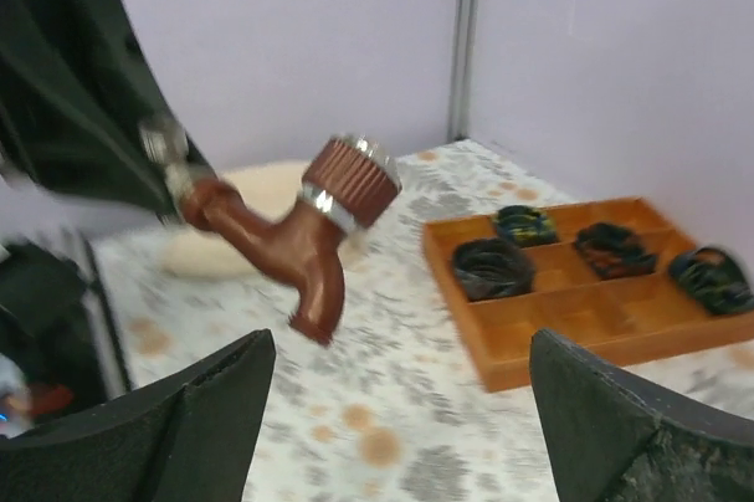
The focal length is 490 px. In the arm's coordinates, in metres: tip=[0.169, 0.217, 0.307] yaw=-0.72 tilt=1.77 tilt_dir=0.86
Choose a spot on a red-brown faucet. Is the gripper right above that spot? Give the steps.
Red-brown faucet: pixel (352, 182)
Where the gripper would land: below the image
Error right in the image ≈ -0.020 m
Error up in the image ≈ 0.070 m
Image right, in the arm's axes = (cos(yaw), sin(yaw)) = (cos(-0.72), sin(-0.72)) = (0.752, -0.659)
Image up, in the arm's axes = (-sin(yaw), cos(yaw)) = (0.659, 0.752)
Move = error right * image right + error up * image up = -0.020 * (0.752, -0.659) + 0.070 * (0.659, 0.752) = (0.031, 0.066) m
New position = tip + move = (0.169, 0.217) + (0.031, 0.066) = (0.200, 0.283) m
Distance to move = sqrt(0.031^2 + 0.066^2) = 0.073 m
Lined up (within 0.02 m)? 0.073 >= 0.02, so no
